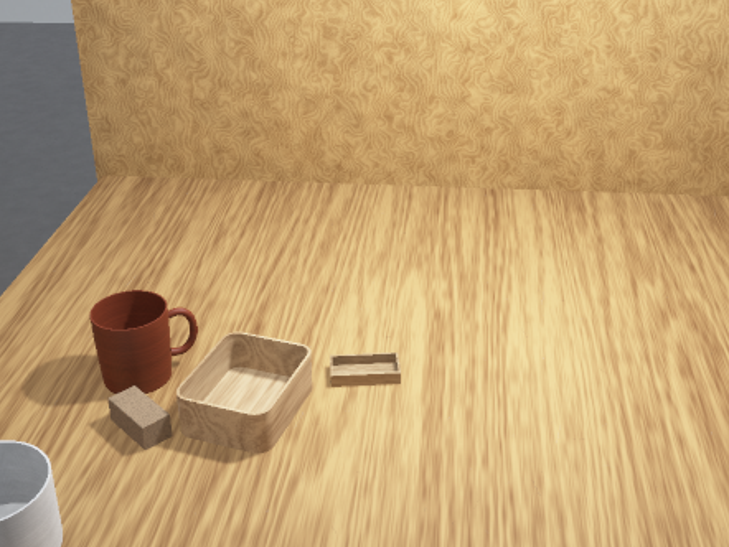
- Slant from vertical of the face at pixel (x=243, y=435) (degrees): 0
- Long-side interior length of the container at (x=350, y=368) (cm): 8.0
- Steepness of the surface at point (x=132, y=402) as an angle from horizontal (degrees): 0
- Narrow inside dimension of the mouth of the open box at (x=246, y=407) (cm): 11.0
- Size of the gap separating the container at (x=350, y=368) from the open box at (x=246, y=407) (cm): 2.3
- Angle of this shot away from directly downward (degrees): 60
